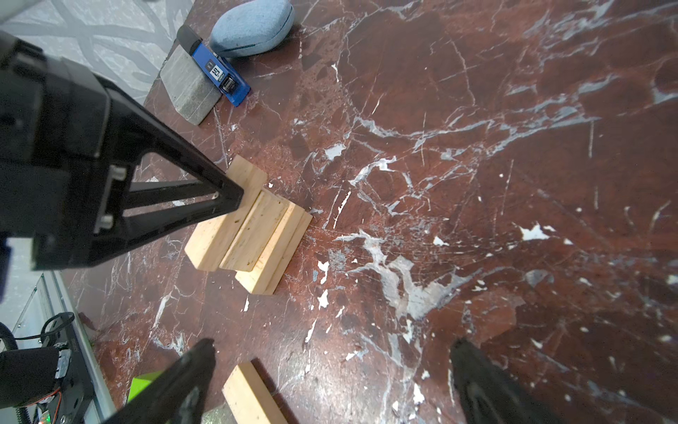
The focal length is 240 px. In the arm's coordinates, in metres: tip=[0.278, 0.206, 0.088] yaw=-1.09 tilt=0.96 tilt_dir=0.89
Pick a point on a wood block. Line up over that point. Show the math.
Wood block: pixel (213, 236)
Spot straight below the gripper: (386, 335)
Error right in the image ~ -0.089 m
Error up in the image ~ 0.058 m
Image right, in the arm's axes = (cos(yaw), sin(yaw)) = (cos(-1.09), sin(-1.09)) = (0.462, -0.887)
Image up, in the arm's axes = (-sin(yaw), cos(yaw)) = (0.887, 0.462)
Move = error right * image right + error up * image up = -0.089 * (0.462, -0.887) + 0.058 * (0.887, 0.462) = (0.010, 0.106) m
Goal = tip + move = (0.278, 0.206) + (0.010, 0.106) = (0.288, 0.312) m
Length of the move = sqrt(0.010**2 + 0.106**2) = 0.106 m
Lined up before the move (within 0.02 m)? 0.106 >= 0.02, so no
